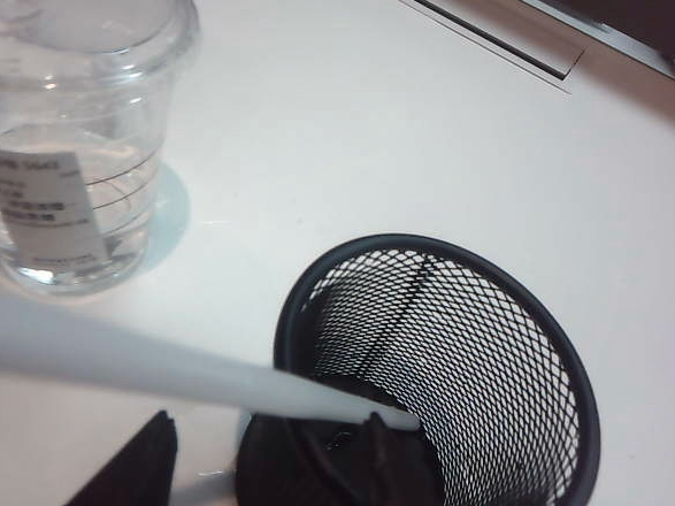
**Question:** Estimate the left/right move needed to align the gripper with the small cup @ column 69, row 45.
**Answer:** Left: 6.6 centimetres

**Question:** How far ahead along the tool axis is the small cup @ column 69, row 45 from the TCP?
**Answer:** About 9.5 centimetres

